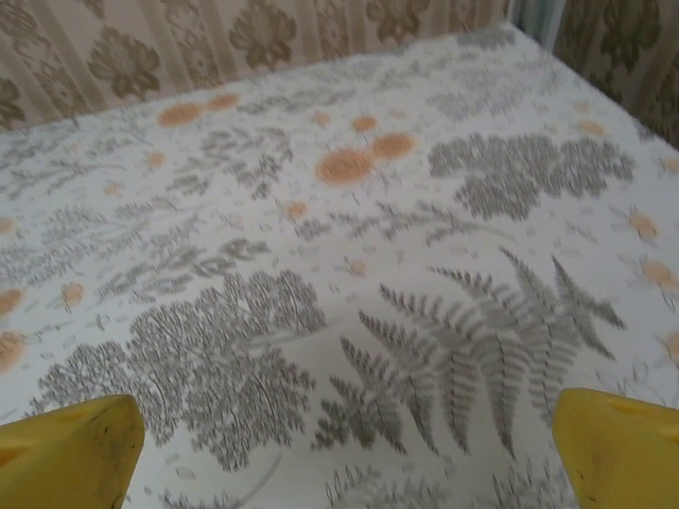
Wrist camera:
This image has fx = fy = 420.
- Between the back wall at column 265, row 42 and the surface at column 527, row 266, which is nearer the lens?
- the surface at column 527, row 266
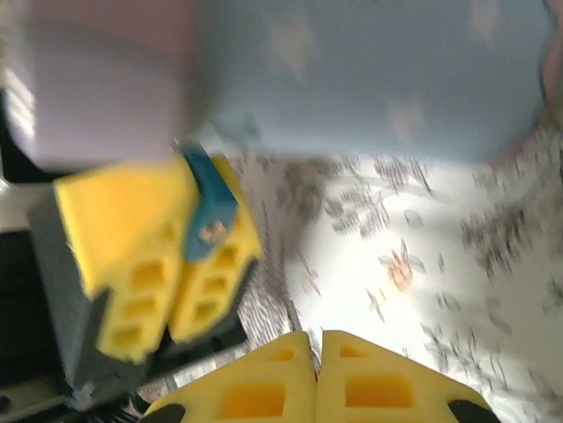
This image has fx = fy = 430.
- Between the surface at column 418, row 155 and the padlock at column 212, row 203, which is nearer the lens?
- the surface at column 418, row 155
